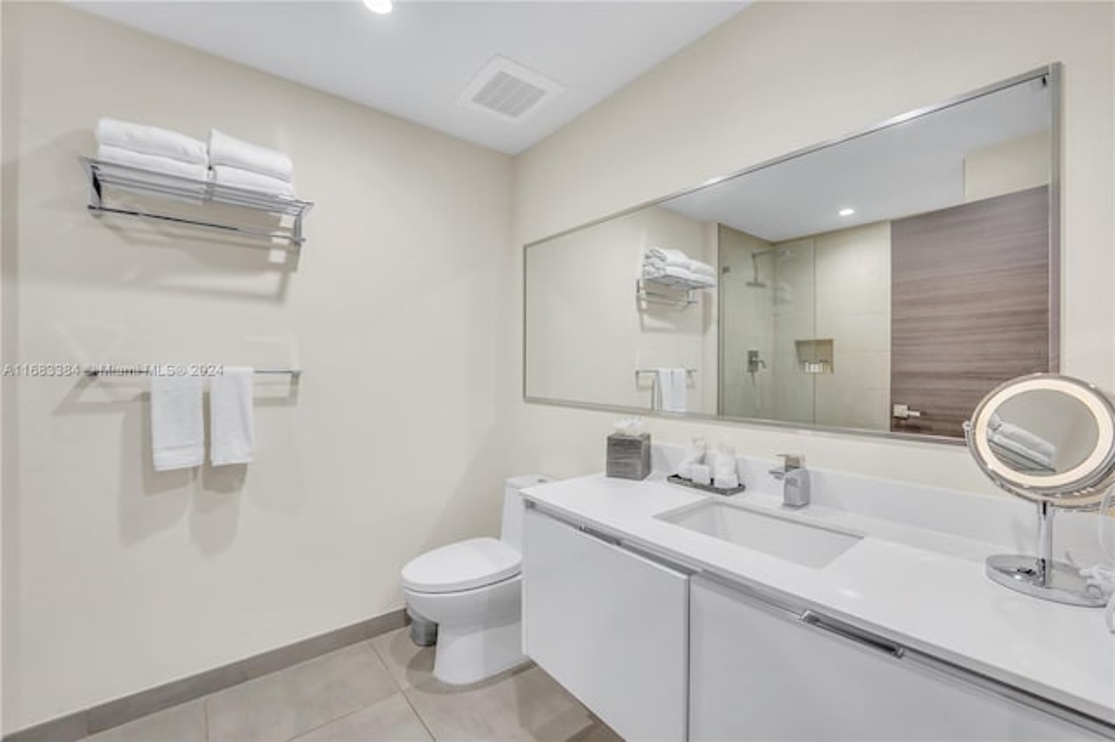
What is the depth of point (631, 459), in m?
1.744
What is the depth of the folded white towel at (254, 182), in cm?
171.0
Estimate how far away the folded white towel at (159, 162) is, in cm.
153.8
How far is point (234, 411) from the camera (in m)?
1.771
